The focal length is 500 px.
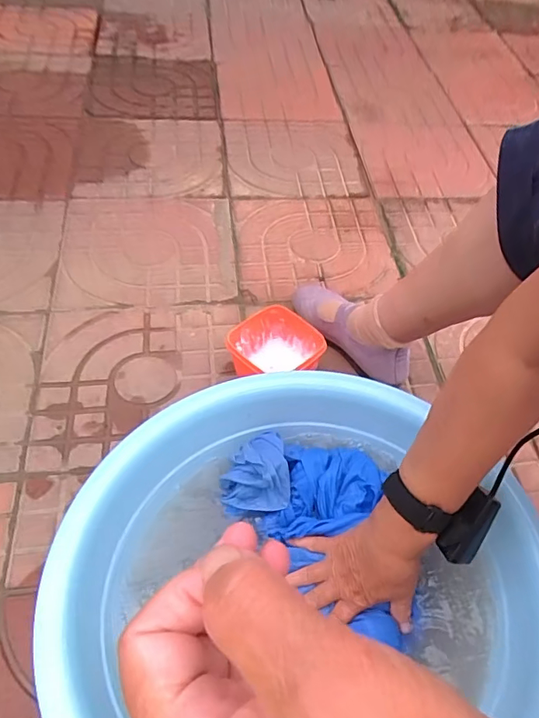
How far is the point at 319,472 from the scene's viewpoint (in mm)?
507

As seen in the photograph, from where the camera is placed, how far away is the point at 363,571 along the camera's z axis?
1.421 ft

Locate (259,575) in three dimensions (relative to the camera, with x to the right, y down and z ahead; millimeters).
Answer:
(-2, 48, 104)

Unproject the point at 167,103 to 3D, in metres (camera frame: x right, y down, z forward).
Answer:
(-0.220, -0.558, 1.260)

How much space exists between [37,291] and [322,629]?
33.85 inches

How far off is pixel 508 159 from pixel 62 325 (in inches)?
25.46

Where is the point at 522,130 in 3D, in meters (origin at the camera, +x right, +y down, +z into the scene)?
(0.217, -0.190, 0.439)

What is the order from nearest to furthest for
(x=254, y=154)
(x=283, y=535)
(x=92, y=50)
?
1. (x=283, y=535)
2. (x=254, y=154)
3. (x=92, y=50)

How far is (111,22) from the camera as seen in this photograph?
1.578 m

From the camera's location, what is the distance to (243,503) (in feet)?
1.663

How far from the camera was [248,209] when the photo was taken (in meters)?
1.015

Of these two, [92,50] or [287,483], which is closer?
[287,483]

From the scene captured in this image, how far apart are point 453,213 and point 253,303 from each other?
1.508 feet

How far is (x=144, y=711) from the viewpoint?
11.0cm

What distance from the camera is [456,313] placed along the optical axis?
56.7cm

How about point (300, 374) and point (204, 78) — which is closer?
point (300, 374)

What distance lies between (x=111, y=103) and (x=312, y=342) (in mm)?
869

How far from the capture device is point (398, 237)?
957mm

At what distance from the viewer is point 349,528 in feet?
1.564

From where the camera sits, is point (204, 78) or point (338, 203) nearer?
point (338, 203)

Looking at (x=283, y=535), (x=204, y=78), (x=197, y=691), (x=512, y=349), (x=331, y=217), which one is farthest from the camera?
(x=204, y=78)

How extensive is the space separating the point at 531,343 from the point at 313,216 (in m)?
0.740

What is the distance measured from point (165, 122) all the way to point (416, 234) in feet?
2.042
